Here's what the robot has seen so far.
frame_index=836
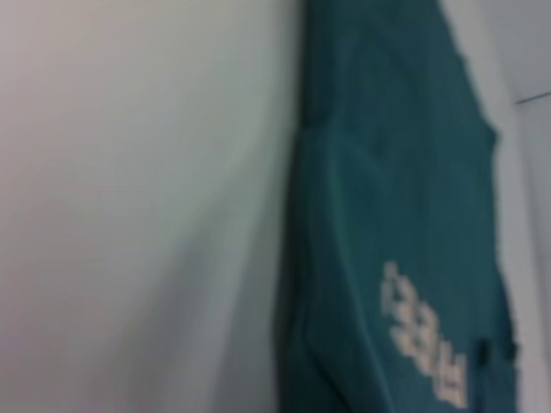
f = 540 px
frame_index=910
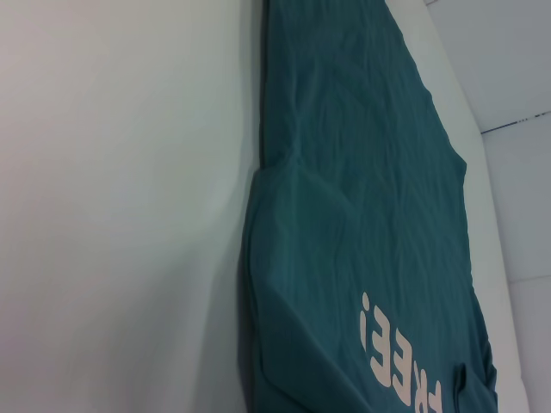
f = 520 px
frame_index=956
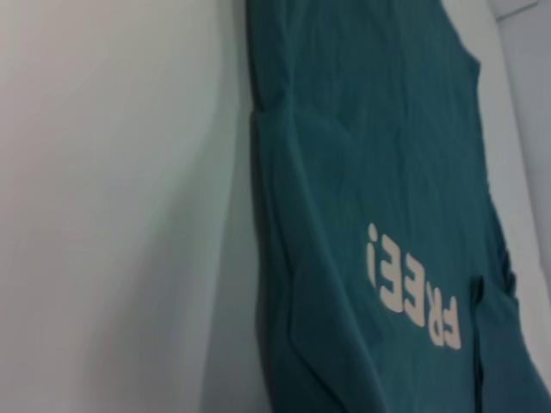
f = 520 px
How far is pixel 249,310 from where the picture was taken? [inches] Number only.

9.7

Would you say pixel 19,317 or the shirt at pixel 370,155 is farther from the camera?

shirt at pixel 370,155

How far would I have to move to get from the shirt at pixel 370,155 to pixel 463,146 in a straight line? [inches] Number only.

11.6

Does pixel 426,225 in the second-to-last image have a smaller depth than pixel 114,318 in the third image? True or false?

False

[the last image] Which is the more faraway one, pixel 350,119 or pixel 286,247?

pixel 350,119

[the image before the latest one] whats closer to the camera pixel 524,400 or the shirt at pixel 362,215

shirt at pixel 362,215

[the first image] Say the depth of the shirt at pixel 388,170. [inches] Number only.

16.3

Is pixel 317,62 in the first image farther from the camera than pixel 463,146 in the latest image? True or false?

False

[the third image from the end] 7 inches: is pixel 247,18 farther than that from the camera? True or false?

True

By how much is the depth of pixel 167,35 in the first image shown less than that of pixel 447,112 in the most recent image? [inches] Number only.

15.5

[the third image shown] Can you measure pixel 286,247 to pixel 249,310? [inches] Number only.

1.5

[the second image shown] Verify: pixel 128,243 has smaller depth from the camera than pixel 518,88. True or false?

True

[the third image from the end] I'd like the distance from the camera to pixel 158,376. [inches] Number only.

7.3

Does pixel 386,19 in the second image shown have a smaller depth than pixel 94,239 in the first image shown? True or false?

False

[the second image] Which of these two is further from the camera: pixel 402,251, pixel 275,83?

pixel 402,251

